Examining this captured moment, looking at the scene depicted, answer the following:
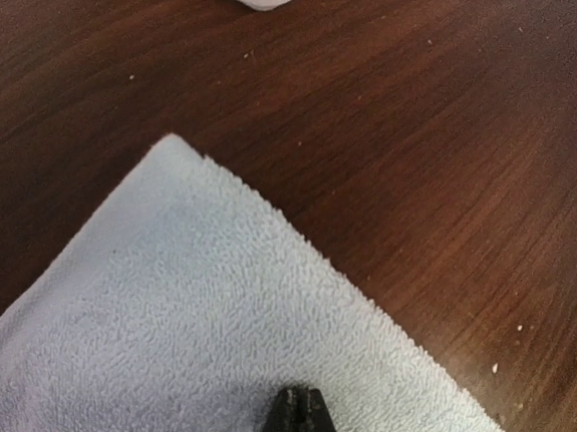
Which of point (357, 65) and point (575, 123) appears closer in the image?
point (357, 65)

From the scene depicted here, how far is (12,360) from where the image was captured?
0.075m

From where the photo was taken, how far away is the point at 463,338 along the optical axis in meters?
0.109

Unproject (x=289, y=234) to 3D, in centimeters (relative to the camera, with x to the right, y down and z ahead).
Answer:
(0.0, 0.6, 10.6)

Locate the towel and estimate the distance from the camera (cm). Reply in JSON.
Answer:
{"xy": [166, 311], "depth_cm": 8.9}

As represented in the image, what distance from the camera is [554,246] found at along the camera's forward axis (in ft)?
0.422

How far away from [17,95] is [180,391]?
145mm

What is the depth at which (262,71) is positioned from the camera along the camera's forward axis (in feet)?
0.433

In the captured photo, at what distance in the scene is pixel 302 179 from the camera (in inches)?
4.69

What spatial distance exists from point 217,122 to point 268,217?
1.71 inches

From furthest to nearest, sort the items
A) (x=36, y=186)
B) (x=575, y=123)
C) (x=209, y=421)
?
(x=575, y=123) → (x=36, y=186) → (x=209, y=421)

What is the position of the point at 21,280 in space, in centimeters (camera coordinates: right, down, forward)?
(-9.6, 2.2, 9.4)

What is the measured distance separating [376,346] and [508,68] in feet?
0.594

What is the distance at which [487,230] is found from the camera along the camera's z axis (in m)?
0.125

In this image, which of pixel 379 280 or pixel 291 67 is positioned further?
pixel 291 67

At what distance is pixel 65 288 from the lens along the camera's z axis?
0.088 m

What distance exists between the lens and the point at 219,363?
87 mm

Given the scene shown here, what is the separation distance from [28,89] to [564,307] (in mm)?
271
